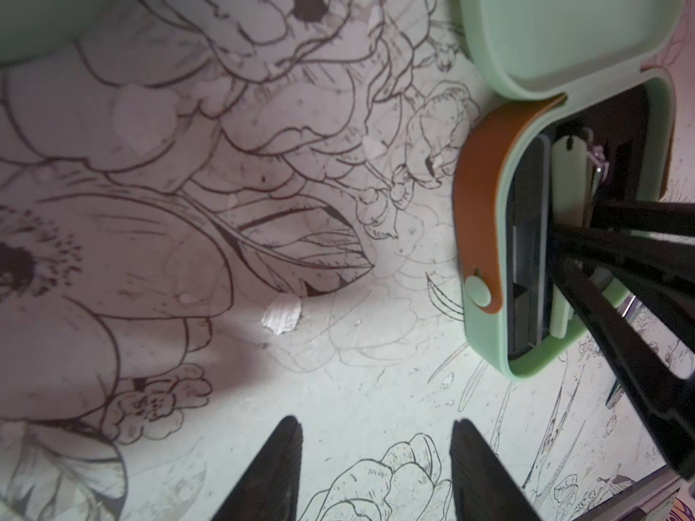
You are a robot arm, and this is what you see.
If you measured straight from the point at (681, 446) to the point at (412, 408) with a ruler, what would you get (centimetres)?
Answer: 8.8 cm.
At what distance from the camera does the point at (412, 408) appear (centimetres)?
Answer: 15.1 cm.
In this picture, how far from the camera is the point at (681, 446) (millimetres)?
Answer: 99 mm.
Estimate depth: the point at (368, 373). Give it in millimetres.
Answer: 132 mm.
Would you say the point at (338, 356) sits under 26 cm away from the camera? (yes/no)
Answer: Yes.
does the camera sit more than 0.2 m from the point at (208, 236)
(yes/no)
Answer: No.
